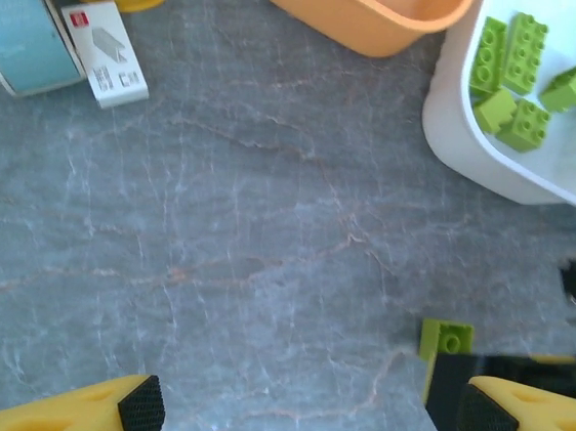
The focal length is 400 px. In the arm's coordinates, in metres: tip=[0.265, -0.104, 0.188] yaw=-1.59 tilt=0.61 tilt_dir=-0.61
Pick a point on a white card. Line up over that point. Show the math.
White card: pixel (106, 52)
Where the gripper would land: (213, 313)
Error right in the image ≈ -0.063 m
Error up in the image ≈ 0.158 m
Image right, in the arm's axes = (cos(yaw), sin(yaw)) = (cos(-1.59), sin(-1.59)) = (-0.019, -1.000)
Image up, in the arm's axes = (-sin(yaw), cos(yaw)) = (1.000, -0.019)
Move = error right · image right + error up · image up = -0.063 · (-0.019, -1.000) + 0.158 · (1.000, -0.019) = (0.159, 0.060) m
Goal = tip + move = (0.265, -0.104) + (0.159, 0.060) = (0.424, -0.044) m
Length of the move = √(0.159² + 0.060²) = 0.170 m
Lined up before moving (within 0.02 m)? 0.170 ≥ 0.02, so no
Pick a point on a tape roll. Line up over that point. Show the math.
Tape roll: pixel (25, 52)
Where the gripper would land: (213, 313)
Error right in the image ≈ -0.097 m
Error up in the image ≈ 0.138 m
Image right, in the arm's axes = (cos(yaw), sin(yaw)) = (cos(-1.59), sin(-1.59)) = (-0.019, -1.000)
Image up, in the arm's axes = (-sin(yaw), cos(yaw)) = (1.000, -0.019)
Move = error right · image right + error up · image up = -0.097 · (-0.019, -1.000) + 0.138 · (1.000, -0.019) = (0.140, 0.094) m
Goal = tip + move = (0.265, -0.104) + (0.140, 0.094) = (0.405, -0.010) m
Length of the move = √(0.140² + 0.094²) = 0.169 m
Lined up before moving (within 0.02 m)? 0.169 ≥ 0.02, so no
